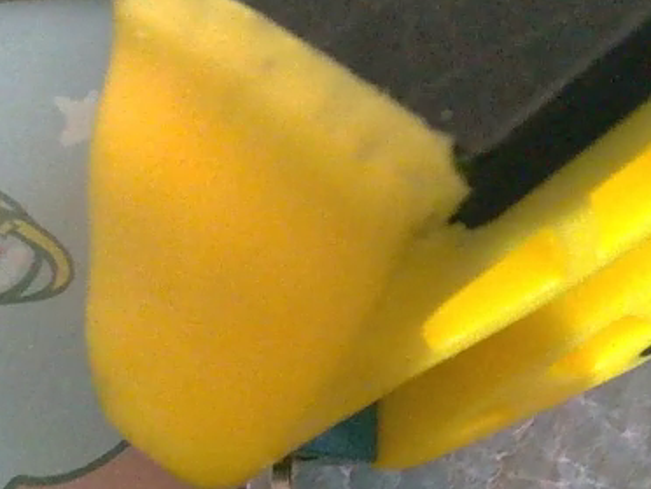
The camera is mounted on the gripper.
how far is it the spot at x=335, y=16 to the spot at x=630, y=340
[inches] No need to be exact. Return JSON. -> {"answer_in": 2}
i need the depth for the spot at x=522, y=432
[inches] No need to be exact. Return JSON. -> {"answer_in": 8}
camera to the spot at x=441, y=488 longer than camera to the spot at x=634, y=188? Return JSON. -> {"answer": true}
